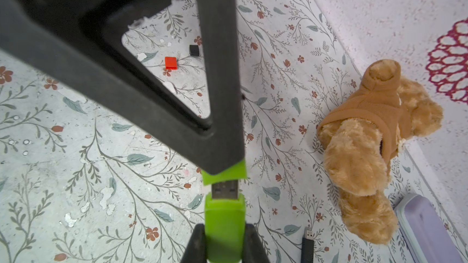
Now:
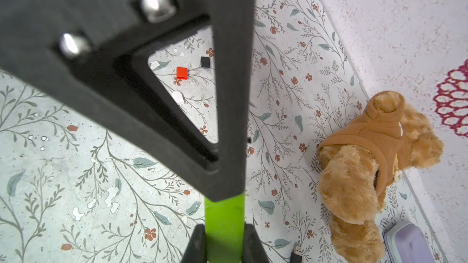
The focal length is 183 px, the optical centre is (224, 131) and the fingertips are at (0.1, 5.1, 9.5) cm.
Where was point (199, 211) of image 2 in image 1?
[202, 204]
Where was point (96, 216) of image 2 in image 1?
[91, 221]
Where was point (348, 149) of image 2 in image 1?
[349, 122]
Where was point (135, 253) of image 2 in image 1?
[138, 256]
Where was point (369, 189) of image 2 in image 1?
[377, 157]
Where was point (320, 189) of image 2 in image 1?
[326, 165]
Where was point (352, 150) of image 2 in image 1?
[353, 123]
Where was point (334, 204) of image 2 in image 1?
[343, 177]
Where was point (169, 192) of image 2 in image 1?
[168, 188]
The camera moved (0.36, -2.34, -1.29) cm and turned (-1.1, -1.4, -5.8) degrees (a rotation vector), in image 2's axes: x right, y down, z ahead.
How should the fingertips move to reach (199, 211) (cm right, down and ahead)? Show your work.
Match in image 1: (202, 204)
Lens distortion: small, but non-square pixels can throw off triangulation
Depth by eye ~ 26.9 cm
Right of the camera ~ -3.6 cm
Down from the camera ~ 10.9 cm
From the fingertips = (right, down, depth) - fingertips = (-3.6, 10.9, 26.9) - (0.1, 5.1, 9.5) = (-3.7, 5.8, 17.4) cm
Between the fingers? no
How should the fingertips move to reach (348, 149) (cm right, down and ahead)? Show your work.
Match in image 1: (349, 122)
Lens distortion: small, but non-square pixels can throw off triangulation
Depth by eye ~ 28.2 cm
Right of the camera ~ 19.2 cm
Down from the camera ~ 2.5 cm
From the fingertips = (right, down, depth) - fingertips = (19.2, 2.5, 28.2) - (0.1, 5.1, 9.5) = (19.1, -2.6, 18.7) cm
Between the fingers? no
